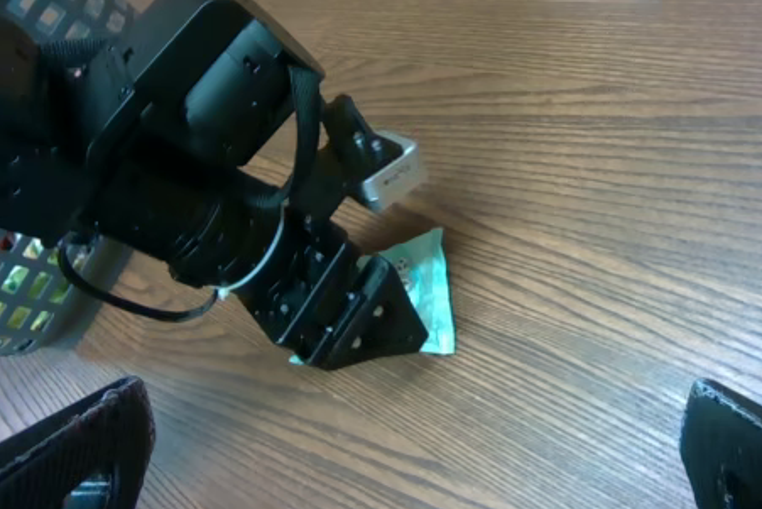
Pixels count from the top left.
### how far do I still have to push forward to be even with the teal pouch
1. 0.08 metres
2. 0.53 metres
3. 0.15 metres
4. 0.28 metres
4. 0.28 metres

